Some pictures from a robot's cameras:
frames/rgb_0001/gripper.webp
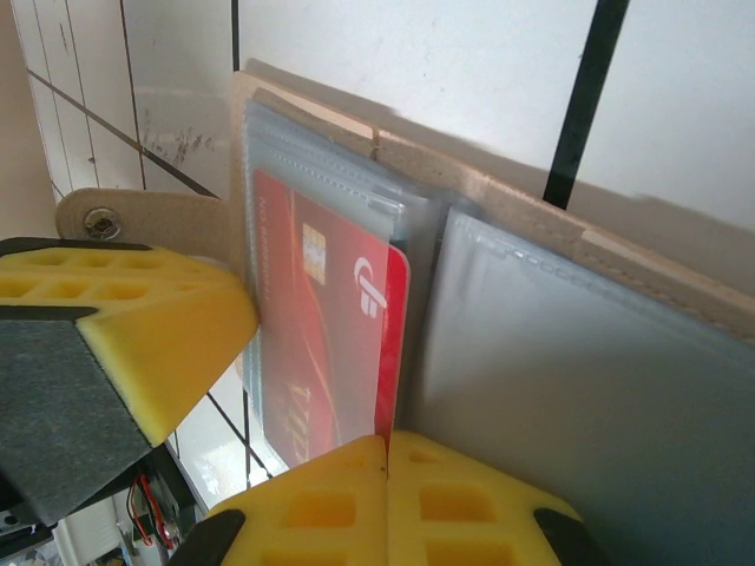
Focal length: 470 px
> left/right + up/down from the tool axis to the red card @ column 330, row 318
0.4 inches left; 1.0 inches up
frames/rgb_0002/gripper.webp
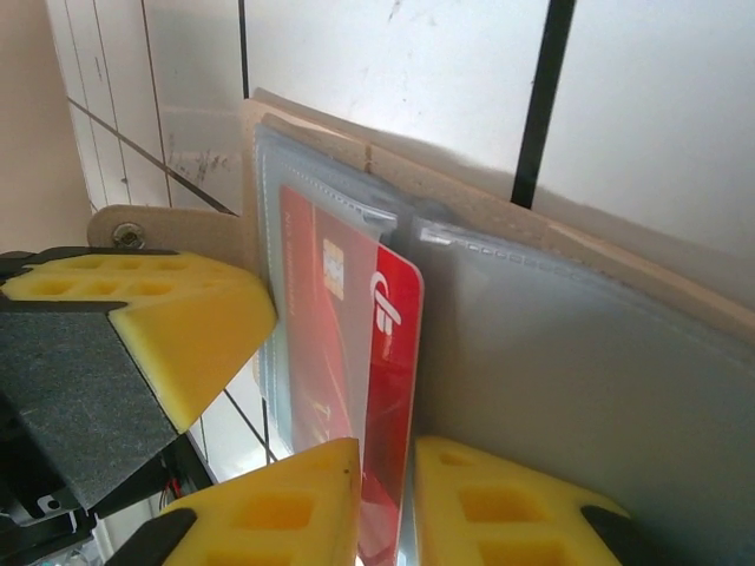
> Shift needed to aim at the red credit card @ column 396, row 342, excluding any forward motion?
0.1 inches right; 1.1 inches up
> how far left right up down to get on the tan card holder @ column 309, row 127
0.7 inches left; 2.2 inches up
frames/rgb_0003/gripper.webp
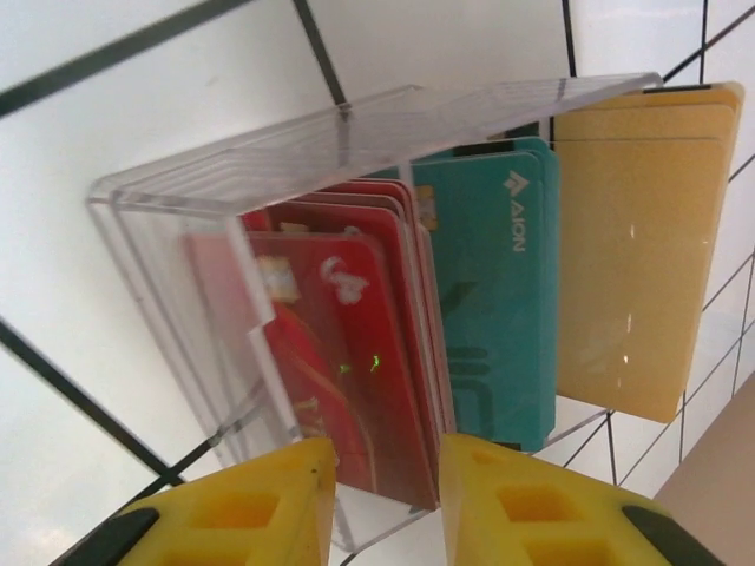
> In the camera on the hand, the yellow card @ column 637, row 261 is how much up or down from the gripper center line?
1.0 inches up
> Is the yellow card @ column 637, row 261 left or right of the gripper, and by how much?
2.6 inches right
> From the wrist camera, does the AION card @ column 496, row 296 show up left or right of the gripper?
right
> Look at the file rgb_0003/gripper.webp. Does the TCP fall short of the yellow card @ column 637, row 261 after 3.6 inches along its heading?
no
